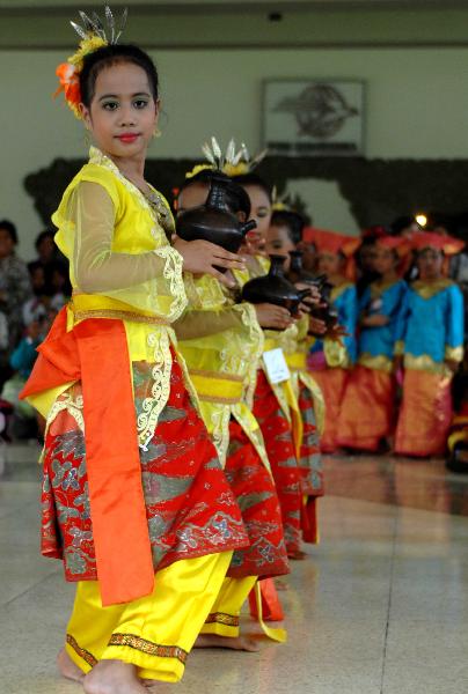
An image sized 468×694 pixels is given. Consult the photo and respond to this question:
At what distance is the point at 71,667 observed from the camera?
453 centimetres

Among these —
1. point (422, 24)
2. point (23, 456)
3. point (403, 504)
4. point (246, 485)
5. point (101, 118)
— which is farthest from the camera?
point (422, 24)

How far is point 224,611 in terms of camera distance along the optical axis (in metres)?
5.07

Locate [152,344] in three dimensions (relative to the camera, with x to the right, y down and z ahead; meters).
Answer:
(-0.15, -0.01, 4.18)

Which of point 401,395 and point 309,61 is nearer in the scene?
point 401,395

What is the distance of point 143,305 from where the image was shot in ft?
13.2

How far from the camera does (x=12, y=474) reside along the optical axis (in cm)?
1068

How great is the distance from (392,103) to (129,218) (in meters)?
13.4

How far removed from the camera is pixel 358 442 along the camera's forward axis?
13.6 meters

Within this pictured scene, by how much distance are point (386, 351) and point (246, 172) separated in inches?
289

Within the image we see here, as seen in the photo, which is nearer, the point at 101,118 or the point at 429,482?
the point at 101,118

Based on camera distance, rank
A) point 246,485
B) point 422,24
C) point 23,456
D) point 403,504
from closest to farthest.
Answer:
1. point 246,485
2. point 403,504
3. point 23,456
4. point 422,24

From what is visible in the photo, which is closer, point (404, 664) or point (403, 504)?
point (404, 664)

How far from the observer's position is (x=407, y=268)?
45.9 feet

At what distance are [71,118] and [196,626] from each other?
14.3m

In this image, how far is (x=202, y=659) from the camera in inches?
192

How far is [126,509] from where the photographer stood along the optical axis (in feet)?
13.3

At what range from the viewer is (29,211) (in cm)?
1840

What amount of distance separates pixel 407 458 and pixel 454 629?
7.86m

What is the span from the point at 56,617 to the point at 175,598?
1557 mm

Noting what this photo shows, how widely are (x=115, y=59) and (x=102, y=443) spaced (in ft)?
2.47

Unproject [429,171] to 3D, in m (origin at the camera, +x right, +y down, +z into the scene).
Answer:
(1.51, -1.36, 17.31)

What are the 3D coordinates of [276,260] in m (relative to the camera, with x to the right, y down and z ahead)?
(0.11, -0.22, 5.79)
